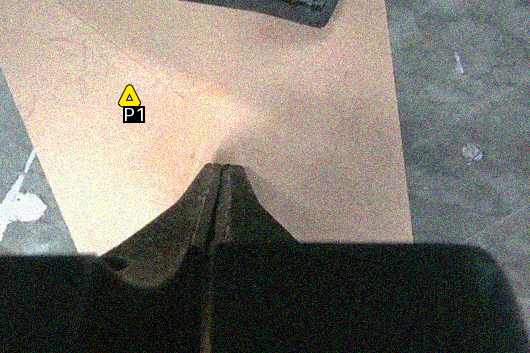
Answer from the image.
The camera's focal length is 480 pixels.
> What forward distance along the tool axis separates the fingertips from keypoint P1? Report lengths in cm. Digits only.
1.6
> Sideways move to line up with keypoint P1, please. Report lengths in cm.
left: 2.8
